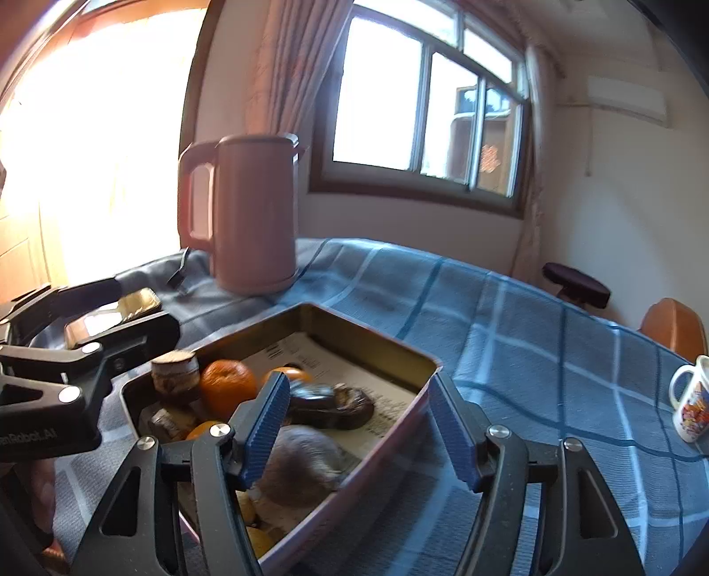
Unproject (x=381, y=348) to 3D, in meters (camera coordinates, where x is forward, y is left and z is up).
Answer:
(0.227, -0.020, -0.036)

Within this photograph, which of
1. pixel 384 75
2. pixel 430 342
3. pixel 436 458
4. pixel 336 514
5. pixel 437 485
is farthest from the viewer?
pixel 384 75

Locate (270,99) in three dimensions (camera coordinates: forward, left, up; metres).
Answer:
(0.736, 0.312, 0.743)

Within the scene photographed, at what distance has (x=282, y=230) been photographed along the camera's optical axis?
37.5 centimetres

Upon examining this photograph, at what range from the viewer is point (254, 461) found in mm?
71

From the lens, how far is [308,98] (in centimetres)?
78.2

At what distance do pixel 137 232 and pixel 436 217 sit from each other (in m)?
1.532

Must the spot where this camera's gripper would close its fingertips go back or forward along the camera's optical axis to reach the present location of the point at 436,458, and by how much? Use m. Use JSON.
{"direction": "forward", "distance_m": 0.040}

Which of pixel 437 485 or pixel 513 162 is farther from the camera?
pixel 513 162

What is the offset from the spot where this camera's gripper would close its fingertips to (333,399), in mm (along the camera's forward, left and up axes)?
(57, 19, -31)

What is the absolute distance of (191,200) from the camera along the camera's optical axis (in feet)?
1.059

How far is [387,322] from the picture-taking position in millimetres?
337

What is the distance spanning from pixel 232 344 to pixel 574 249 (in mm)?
2599

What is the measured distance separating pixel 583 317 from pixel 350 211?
1.084 meters

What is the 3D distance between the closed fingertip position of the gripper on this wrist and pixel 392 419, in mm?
93

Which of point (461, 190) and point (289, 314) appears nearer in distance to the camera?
point (289, 314)

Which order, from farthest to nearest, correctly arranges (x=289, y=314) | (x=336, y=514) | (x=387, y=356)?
(x=289, y=314)
(x=387, y=356)
(x=336, y=514)

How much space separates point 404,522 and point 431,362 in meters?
0.121

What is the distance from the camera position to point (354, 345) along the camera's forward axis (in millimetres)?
245

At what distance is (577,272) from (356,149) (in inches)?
73.92

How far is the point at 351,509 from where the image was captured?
0.131 m

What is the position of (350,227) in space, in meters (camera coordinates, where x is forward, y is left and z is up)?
(1.255, 0.032, 0.368)

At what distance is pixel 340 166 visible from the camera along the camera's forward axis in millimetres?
1135

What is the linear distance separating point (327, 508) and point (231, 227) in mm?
358

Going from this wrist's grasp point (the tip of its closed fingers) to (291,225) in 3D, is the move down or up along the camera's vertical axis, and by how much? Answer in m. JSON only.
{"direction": "up", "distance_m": 0.156}

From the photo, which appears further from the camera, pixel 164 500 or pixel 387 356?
pixel 387 356

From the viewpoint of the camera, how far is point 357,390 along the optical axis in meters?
0.200
